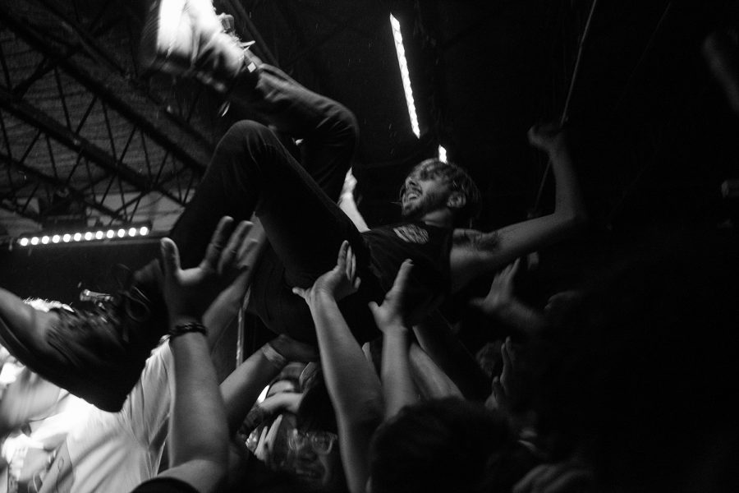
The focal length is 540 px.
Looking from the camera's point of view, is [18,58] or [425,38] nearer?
[425,38]

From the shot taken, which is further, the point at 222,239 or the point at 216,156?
the point at 216,156

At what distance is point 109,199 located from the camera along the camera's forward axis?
8031mm

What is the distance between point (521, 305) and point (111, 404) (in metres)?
1.43

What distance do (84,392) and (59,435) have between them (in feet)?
1.71

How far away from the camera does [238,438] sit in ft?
5.15

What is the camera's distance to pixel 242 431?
1771 mm

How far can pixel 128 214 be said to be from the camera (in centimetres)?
781

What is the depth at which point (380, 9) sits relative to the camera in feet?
14.3

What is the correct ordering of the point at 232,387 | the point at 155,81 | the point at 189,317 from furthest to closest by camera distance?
the point at 155,81 → the point at 232,387 → the point at 189,317

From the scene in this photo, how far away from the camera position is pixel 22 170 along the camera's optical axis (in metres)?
6.32

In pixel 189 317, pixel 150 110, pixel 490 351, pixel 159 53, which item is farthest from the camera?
pixel 150 110

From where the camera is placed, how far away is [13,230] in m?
8.17

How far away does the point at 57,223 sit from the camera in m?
7.25

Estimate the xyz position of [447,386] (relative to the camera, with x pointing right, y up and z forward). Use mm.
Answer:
(228, -408, 1563)

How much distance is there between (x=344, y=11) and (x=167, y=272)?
12.9 feet

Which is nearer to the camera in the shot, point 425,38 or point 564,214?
point 564,214

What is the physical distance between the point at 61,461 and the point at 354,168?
186 inches

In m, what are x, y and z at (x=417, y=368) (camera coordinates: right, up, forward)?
(0.14, -0.36, 1.59)

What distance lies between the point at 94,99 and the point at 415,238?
4263 millimetres

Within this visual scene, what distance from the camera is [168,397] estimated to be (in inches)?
61.2

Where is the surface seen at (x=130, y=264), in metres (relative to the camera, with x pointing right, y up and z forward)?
(-2.91, -0.22, 6.53)

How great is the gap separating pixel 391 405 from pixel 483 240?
1140 mm
